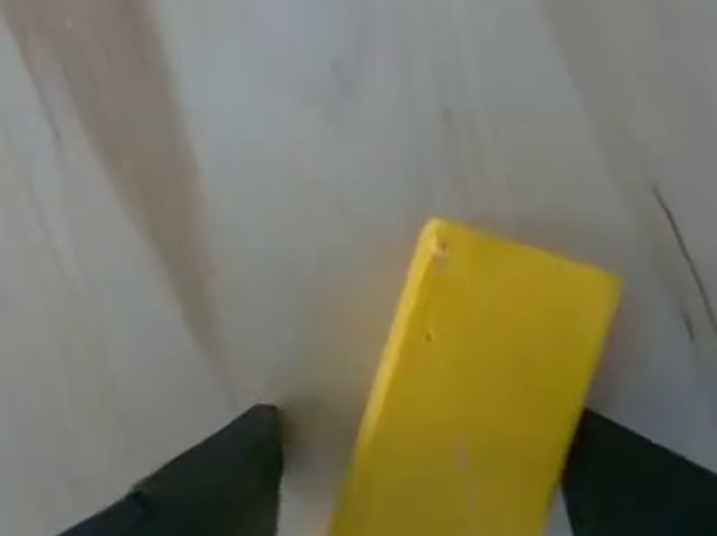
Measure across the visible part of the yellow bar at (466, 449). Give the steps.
Physical span: about 2.8 cm
Endpoints: (361, 417), (560, 479)
Apparent span = sqrt((560 - 361)^2 + (479 - 417)^2) = 208 px
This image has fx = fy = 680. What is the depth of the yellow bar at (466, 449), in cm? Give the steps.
Distance from the camera = focal length * physical span / apparent span = 680 * 2.8 / 208 = 9.2 cm
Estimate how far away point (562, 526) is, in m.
0.11
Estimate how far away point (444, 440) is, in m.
0.09
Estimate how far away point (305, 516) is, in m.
0.11
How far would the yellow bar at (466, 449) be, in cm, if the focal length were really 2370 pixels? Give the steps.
Distance from the camera = focal length * physical span / apparent span = 2370 * 2.8 / 208 = 31.9 cm
